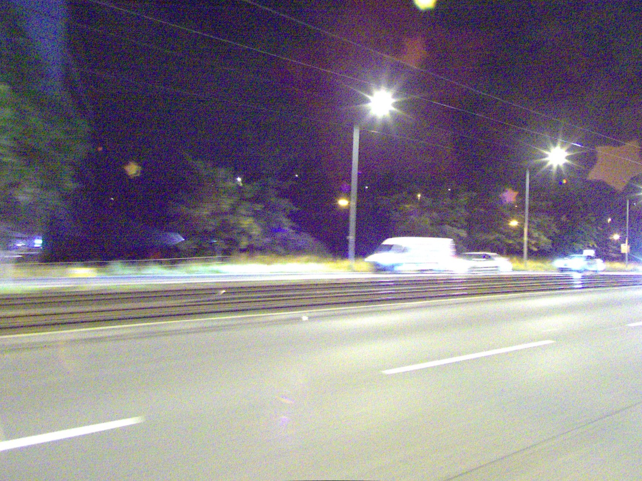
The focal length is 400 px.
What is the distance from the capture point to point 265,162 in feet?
117

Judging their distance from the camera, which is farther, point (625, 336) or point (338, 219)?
point (338, 219)

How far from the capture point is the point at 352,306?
8119 mm

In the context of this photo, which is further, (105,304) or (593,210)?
(593,210)

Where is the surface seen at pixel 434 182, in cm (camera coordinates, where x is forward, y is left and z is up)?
(4617, -1341, 661)

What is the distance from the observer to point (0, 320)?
7.24 metres

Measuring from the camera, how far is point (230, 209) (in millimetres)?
32894

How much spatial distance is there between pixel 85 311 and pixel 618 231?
8357cm

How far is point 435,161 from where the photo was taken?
4435 centimetres

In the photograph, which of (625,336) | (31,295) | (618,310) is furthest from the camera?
(31,295)

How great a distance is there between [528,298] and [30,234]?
115 ft

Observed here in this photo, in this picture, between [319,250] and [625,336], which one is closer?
[625,336]

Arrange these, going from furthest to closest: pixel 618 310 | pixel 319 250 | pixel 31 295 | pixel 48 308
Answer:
pixel 319 250
pixel 31 295
pixel 618 310
pixel 48 308

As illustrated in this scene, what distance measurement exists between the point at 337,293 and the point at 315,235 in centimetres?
3496

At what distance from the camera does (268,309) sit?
7374 millimetres

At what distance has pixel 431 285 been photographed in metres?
12.7

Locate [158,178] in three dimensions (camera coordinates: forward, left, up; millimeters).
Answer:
(56118, 22641, 8270)

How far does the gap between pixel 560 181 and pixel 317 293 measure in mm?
62377

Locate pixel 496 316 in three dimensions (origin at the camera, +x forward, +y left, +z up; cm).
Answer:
(780, -353, -146)

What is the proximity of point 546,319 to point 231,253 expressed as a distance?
90.4 ft

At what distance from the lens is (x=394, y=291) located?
38.8ft

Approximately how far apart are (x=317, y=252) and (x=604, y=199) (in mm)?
60170

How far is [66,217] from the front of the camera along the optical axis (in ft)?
125
